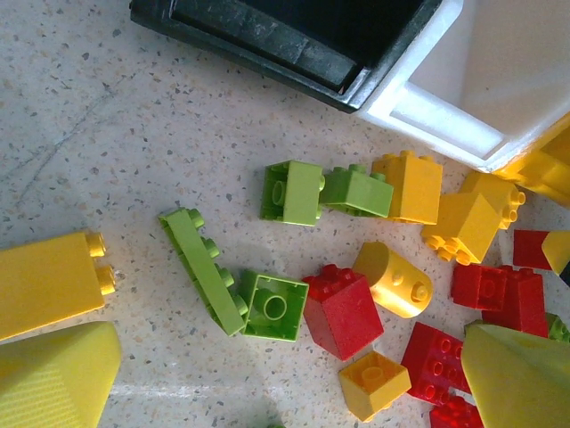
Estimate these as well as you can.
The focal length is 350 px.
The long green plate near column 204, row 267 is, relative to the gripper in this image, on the left.
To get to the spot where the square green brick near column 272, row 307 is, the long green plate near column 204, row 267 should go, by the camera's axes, 0.030 meters right, 0.026 meters down and 0.030 meters forward.
